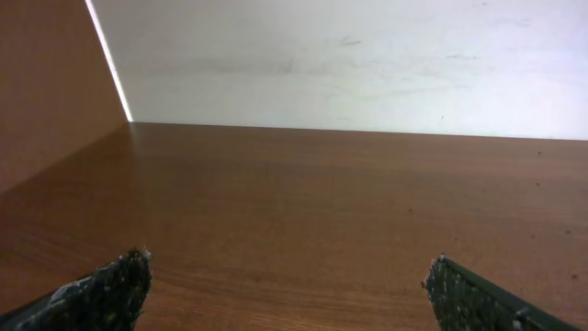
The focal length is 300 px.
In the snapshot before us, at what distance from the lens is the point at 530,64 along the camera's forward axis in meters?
0.50

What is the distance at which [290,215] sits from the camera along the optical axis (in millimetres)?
385

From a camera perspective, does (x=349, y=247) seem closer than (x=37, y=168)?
Yes

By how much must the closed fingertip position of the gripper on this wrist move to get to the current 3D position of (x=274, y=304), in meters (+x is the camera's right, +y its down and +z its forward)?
(-0.018, 0.095, 0.180)

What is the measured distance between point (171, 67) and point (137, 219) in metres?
0.38

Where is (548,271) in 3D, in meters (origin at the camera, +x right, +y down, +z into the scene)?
(0.253, 0.105, 0.294)

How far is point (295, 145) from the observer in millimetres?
565

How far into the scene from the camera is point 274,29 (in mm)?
554

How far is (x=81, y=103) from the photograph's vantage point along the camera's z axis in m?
0.58

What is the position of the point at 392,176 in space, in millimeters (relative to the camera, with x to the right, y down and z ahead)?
(149, 17, 455)

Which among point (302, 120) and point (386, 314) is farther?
point (302, 120)

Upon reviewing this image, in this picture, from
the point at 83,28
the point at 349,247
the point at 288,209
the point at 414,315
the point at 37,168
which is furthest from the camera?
the point at 83,28

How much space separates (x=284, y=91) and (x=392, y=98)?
215 millimetres

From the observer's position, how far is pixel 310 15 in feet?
1.74

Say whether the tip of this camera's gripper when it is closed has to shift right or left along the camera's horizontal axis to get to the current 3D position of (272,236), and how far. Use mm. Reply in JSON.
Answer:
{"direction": "left", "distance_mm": 25}

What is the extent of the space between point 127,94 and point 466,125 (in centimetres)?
73.5

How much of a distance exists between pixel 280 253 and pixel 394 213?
15.6 centimetres

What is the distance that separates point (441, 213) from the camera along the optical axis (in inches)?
14.85

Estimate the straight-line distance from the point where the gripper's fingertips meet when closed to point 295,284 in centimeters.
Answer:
21.5

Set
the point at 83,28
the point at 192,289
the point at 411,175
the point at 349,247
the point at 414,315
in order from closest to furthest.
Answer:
the point at 414,315 < the point at 192,289 < the point at 349,247 < the point at 411,175 < the point at 83,28

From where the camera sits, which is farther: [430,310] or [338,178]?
[338,178]

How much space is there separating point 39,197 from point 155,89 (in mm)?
322

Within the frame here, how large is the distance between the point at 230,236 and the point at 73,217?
22.5cm

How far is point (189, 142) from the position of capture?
1.939 ft

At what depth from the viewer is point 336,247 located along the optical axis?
1.096 feet

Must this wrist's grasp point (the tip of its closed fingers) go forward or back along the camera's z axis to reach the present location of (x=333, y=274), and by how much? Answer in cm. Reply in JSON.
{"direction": "forward", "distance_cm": 20.8}

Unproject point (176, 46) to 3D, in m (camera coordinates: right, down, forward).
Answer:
(-0.242, -0.245, 0.608)
